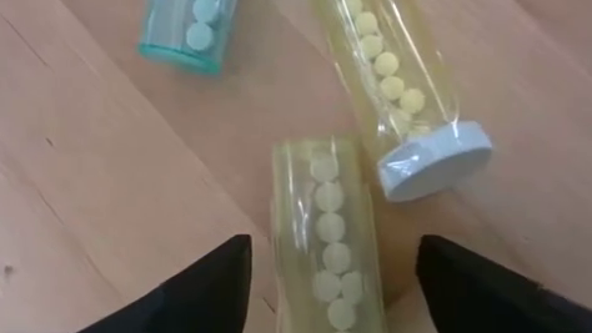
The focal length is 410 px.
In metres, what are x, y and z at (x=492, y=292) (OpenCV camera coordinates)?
(0.037, 0.024, 0.073)

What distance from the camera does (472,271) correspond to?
80 mm

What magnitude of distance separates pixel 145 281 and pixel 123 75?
0.064 meters

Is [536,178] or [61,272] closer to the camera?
[536,178]

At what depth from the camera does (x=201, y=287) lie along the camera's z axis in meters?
0.070

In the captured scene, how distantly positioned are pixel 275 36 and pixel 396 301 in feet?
0.271

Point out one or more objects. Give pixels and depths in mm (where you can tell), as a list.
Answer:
- pale teal vial (197, 8): 106 mm
- yellowish vial (327, 268)

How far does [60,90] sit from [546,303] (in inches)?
5.63

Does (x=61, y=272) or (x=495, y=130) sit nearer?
(x=495, y=130)

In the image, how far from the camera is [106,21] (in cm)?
12.9

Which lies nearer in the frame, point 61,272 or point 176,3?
point 176,3

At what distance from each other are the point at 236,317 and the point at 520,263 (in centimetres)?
7.4

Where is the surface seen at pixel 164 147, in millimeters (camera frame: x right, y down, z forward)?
(-40, -6, 123)

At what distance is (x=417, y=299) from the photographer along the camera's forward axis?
10.6 centimetres

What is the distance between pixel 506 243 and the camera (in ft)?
0.336

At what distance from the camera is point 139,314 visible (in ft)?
0.201

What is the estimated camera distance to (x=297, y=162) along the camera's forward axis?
0.367 feet

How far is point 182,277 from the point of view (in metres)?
0.075
